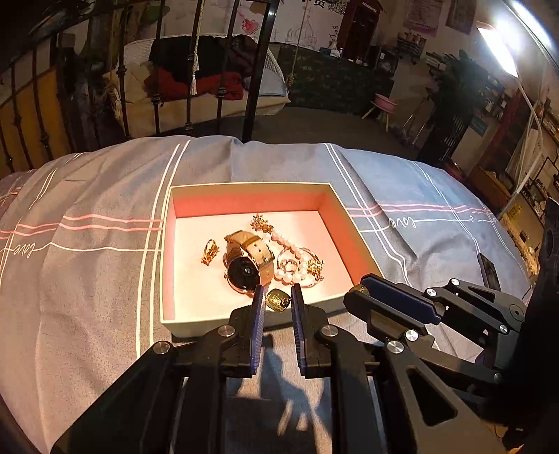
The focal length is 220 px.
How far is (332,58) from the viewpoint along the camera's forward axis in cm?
170.8

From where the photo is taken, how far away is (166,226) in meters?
0.177

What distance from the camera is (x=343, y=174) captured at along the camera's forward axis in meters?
0.374

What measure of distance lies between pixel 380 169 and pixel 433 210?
5.87 inches

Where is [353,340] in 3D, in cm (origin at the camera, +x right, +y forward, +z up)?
(2.8, 7.1, -4.0)

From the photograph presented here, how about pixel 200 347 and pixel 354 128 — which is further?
pixel 354 128

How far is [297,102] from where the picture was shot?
203.0 centimetres

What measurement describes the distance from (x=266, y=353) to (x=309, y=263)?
0.107 m

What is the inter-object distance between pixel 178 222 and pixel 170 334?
13.1 centimetres

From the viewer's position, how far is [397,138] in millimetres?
2283

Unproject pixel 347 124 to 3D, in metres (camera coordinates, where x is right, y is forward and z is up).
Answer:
(0.752, 2.070, 1.224)

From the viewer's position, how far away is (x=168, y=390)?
5.0 cm

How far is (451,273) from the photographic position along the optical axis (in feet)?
0.858

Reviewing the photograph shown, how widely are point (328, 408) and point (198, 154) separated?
1.230 ft

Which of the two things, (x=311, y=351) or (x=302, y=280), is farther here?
(x=302, y=280)

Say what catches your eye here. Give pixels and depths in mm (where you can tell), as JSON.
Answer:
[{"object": "pearl bracelet", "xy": [292, 251]}, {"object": "brown-strapped watch", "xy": [246, 260]}, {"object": "gold earring", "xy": [278, 300], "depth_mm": 122}, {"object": "bed cover", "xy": [87, 279]}, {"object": "open box", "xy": [201, 297], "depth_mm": 189}]

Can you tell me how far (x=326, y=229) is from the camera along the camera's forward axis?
0.280 metres

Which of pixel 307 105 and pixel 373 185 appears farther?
pixel 307 105
